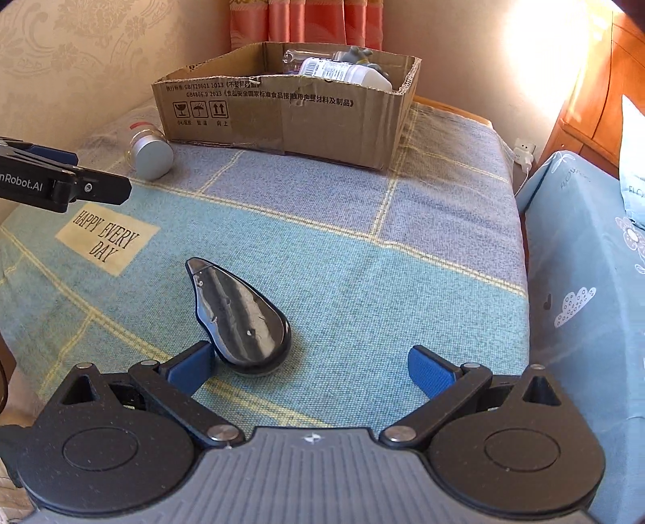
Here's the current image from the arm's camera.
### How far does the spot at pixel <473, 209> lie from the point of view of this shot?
22.5 cm

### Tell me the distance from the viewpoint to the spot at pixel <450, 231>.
21.2 cm

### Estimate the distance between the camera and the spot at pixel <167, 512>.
3.3 cm

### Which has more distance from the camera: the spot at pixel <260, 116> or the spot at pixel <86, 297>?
the spot at pixel <260, 116>

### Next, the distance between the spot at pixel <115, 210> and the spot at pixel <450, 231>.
28.6 cm

